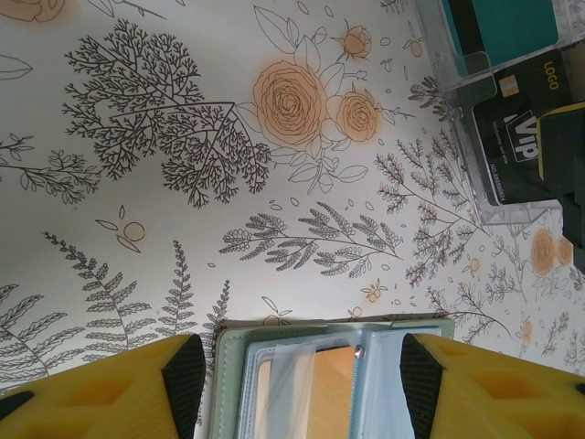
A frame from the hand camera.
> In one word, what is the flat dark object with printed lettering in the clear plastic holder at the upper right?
Card
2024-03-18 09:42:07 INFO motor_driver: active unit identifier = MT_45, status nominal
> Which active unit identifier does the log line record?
The log line records the active unit identifier as MT_45.
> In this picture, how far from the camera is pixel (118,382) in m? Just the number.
0.070
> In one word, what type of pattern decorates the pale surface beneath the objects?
Floral
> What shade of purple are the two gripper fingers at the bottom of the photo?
They are yellow and black.
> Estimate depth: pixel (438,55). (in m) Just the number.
0.223
